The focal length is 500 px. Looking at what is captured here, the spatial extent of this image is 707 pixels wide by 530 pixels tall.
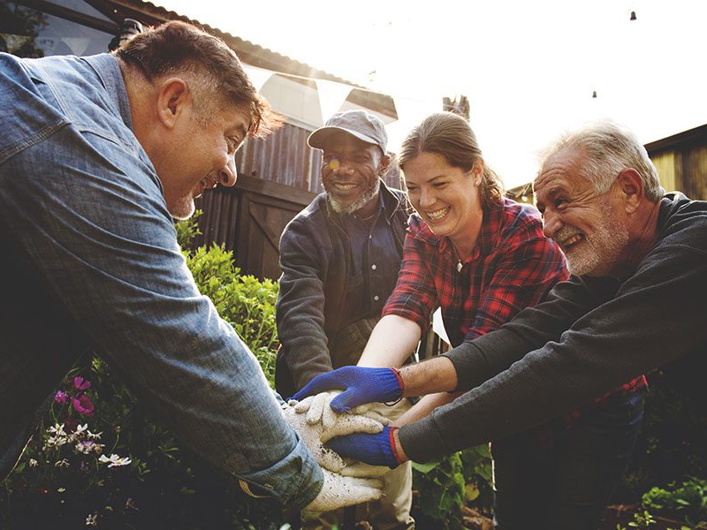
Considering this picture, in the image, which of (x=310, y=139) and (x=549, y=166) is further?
(x=310, y=139)

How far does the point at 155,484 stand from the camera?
2606 millimetres

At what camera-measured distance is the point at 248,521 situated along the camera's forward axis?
2.78m

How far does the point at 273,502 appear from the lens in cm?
294

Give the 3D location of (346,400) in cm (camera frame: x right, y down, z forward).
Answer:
(-3, 54, 197)

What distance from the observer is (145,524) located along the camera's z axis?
2473mm

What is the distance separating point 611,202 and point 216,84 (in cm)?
156

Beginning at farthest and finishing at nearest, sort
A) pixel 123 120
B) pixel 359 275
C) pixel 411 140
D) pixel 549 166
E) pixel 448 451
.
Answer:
pixel 359 275
pixel 411 140
pixel 549 166
pixel 448 451
pixel 123 120

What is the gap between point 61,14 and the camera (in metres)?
6.01

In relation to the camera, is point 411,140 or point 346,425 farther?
point 411,140

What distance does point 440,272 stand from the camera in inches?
106

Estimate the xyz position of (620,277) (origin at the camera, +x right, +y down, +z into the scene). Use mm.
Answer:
(1138, 55, 2133)

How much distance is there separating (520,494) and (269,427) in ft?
5.06

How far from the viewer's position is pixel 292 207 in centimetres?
789

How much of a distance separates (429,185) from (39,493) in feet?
7.76

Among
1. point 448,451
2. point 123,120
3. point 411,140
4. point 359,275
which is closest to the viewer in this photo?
point 123,120

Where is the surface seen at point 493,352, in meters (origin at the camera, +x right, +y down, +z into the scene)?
(0.61, 0.38, 2.19)

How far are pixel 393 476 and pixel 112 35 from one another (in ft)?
21.1

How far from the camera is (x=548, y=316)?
2231 mm

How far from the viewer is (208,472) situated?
2.79 meters

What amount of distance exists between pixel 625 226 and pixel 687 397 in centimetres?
396

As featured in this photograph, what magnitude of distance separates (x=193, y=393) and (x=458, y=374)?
1280 mm
